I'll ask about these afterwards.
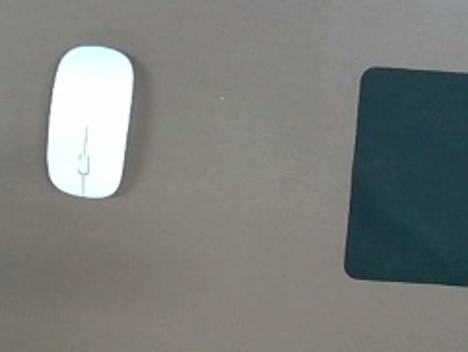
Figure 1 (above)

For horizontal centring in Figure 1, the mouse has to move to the right.
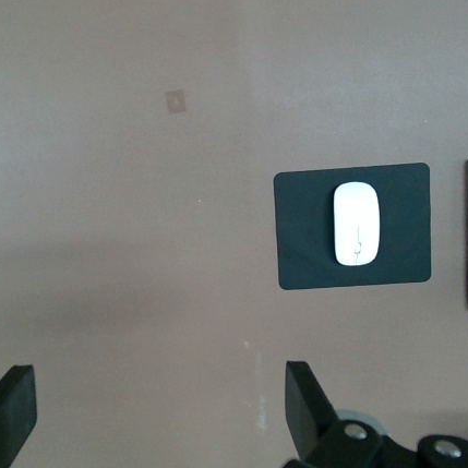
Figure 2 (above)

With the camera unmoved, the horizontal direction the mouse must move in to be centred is left.
